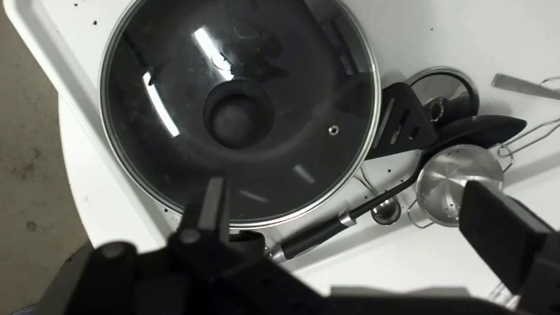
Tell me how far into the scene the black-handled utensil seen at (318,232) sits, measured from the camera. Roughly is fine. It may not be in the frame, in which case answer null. 516 mm
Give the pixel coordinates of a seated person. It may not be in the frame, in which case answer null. null
